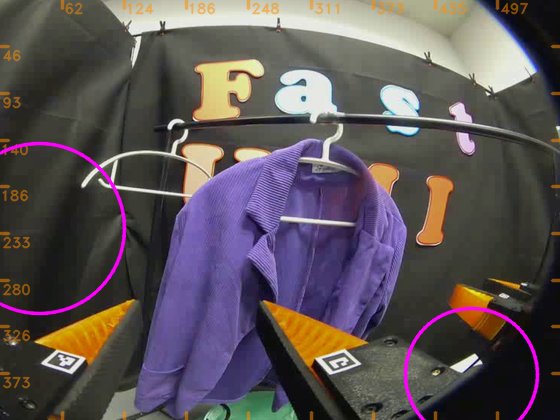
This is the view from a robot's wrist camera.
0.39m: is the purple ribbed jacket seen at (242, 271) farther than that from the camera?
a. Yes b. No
b
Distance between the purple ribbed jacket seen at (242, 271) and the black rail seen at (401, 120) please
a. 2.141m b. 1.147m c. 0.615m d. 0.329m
d
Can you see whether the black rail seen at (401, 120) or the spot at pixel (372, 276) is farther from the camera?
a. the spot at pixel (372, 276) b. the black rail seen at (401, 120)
a
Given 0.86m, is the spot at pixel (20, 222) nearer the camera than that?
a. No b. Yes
b
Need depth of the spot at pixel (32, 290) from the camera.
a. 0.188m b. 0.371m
b
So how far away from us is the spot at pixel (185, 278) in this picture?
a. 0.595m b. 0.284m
b
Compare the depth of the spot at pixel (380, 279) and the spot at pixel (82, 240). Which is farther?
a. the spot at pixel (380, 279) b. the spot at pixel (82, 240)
b
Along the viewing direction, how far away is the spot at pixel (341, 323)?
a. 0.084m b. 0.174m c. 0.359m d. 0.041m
c
